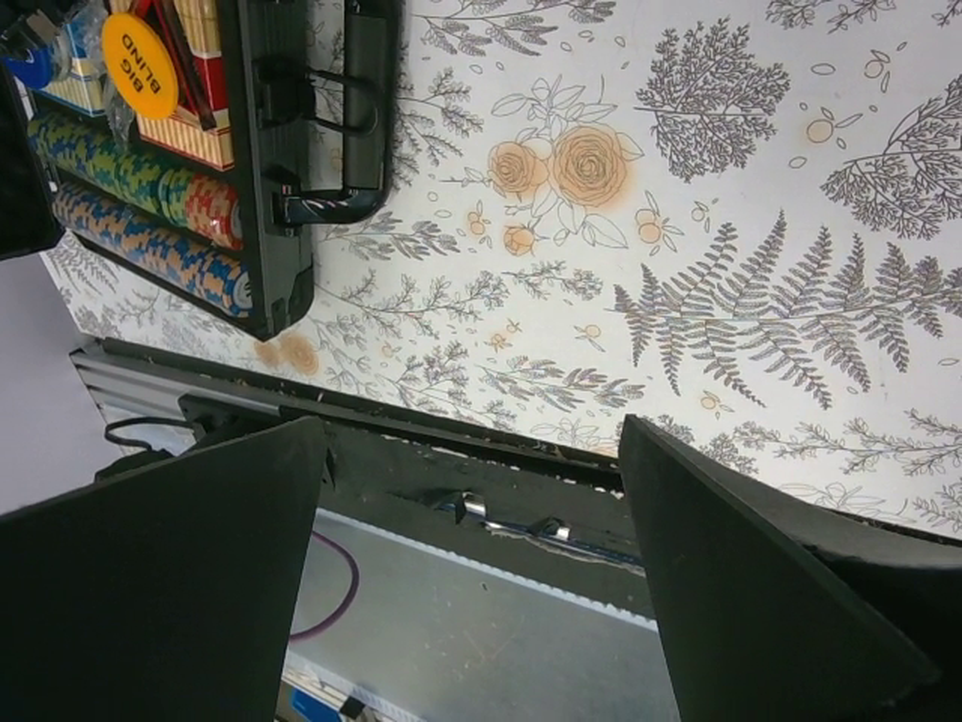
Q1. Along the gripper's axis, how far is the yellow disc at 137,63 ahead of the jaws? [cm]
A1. 22.2 centimeters

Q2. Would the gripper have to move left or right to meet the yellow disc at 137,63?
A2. Left

